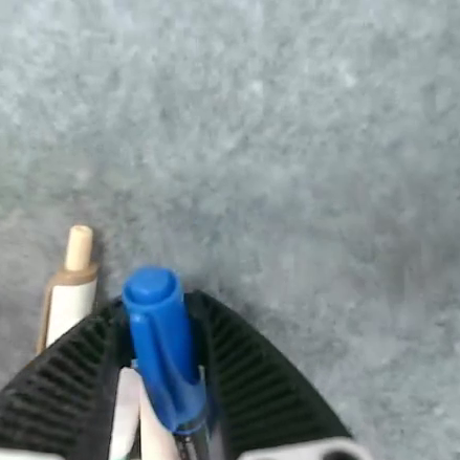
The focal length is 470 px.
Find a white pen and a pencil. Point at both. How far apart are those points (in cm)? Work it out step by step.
White pen: pixel (125, 413), depth ~ 12.9 cm
Pencil: pixel (66, 293), depth ~ 12.5 cm
Difference in the image plane ~ 3.6 cm
Depth difference = 12.9 - 12.5 = 0.4 cm
Distance = sqrt(difference in the image plane**2 + depth difference**2) = sqrt(3.6**2 + 0.4**2) = 3.6 cm
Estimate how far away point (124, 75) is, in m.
0.108
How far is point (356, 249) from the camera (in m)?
0.122
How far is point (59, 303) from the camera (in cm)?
12.6
